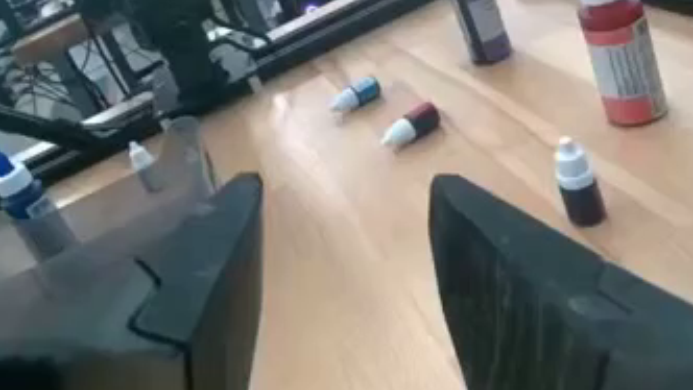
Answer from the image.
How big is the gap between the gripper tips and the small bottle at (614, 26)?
Around 32.8 cm to the small bottle at (614, 26).

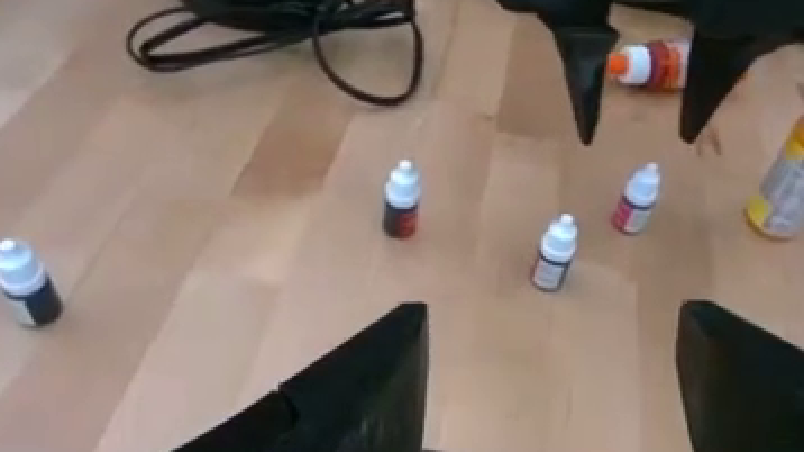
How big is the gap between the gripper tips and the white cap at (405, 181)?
Around 28.5 cm to the white cap at (405, 181).

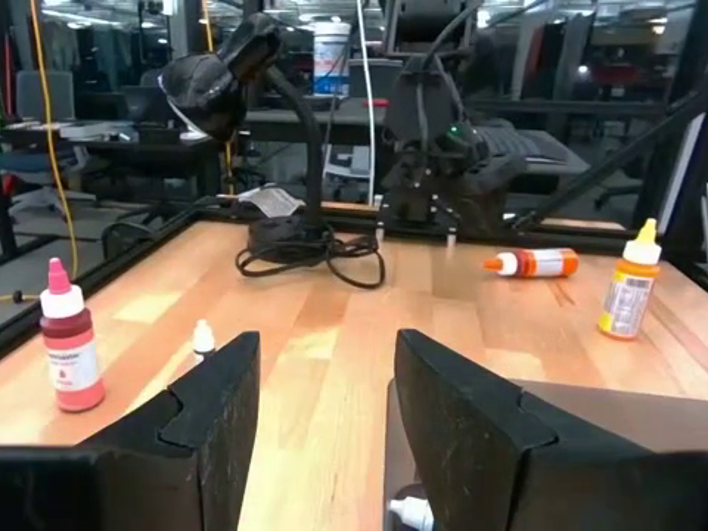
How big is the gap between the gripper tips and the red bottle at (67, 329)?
Around 28.6 cm to the red bottle at (67, 329).

